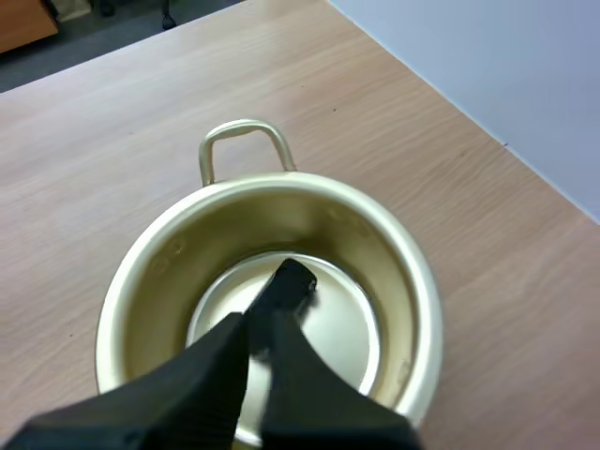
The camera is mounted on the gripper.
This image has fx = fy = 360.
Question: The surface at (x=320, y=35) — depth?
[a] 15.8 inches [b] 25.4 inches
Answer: a

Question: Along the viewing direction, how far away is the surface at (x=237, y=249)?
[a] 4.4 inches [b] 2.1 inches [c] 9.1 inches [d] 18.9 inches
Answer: c

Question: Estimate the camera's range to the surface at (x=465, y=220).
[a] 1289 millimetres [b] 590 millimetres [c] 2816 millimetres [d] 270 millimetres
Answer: d

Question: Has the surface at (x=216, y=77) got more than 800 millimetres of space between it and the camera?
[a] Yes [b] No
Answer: b

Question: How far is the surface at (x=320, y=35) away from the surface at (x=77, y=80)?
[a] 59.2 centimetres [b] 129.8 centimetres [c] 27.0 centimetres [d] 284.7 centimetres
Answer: c

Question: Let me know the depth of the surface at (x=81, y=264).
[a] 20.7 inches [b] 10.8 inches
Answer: b

